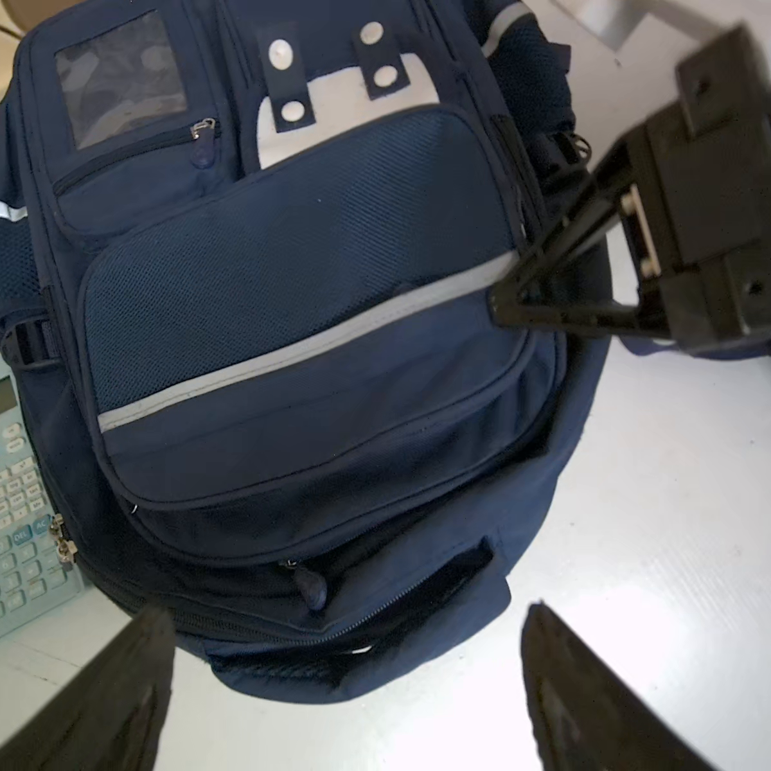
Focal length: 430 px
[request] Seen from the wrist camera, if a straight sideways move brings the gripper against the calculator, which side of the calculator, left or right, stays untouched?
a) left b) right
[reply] a) left
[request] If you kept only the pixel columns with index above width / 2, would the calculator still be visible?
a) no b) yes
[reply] a) no
